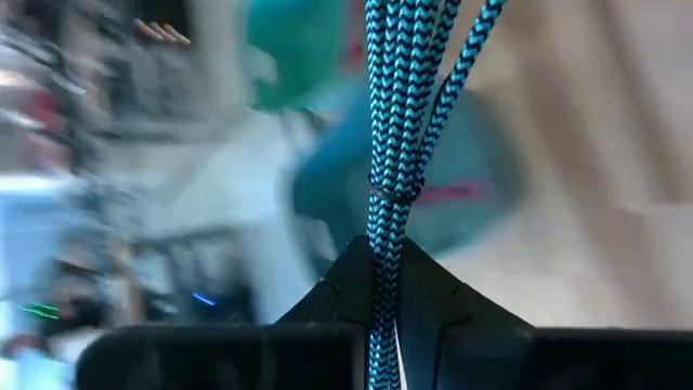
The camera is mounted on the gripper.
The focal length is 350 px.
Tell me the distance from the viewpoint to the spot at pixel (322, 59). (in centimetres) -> Roughly 56.0 centimetres from the viewpoint.
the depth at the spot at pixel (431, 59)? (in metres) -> Its depth is about 0.075 metres.
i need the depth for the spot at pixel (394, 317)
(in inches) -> It's 3.6 inches away.
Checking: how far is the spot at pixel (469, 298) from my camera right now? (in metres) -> I'd estimate 0.068 metres.
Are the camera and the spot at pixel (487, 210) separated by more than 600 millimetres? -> Nope.
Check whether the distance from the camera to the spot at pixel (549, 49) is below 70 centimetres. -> Yep.
